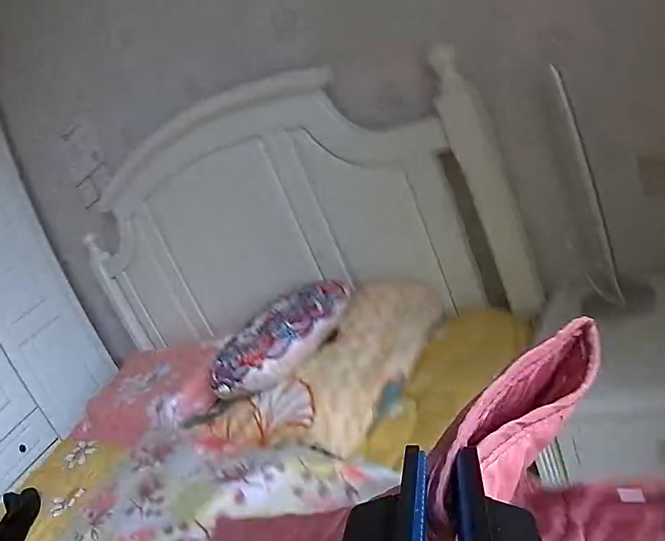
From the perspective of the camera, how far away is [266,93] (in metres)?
1.13

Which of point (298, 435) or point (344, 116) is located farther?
point (344, 116)

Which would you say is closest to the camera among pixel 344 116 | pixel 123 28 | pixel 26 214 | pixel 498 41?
pixel 498 41

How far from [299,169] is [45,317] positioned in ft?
4.54

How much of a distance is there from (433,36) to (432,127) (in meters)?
0.18

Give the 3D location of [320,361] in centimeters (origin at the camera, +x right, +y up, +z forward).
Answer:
(-2.5, -17.3, 98.1)

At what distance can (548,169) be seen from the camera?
920 millimetres

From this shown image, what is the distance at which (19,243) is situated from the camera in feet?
6.04

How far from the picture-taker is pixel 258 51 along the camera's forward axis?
3.732ft

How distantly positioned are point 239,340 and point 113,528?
0.63m

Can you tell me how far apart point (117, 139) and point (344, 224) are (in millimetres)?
848

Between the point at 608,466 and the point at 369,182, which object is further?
the point at 369,182

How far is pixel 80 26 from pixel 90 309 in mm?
1116

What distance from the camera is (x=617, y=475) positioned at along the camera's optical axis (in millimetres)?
670

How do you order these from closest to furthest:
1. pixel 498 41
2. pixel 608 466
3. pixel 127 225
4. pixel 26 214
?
1. pixel 608 466
2. pixel 498 41
3. pixel 127 225
4. pixel 26 214

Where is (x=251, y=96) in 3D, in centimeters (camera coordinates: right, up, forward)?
(-19.9, 40.4, 115.0)

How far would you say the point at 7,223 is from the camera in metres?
1.80

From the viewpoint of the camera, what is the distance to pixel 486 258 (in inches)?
41.37

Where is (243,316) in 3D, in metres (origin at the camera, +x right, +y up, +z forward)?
(-0.259, -0.126, 1.476)

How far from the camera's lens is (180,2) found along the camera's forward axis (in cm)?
118.3

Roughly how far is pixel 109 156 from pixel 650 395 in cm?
161.2

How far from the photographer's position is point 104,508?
0.60m

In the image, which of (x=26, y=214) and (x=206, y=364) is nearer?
(x=206, y=364)
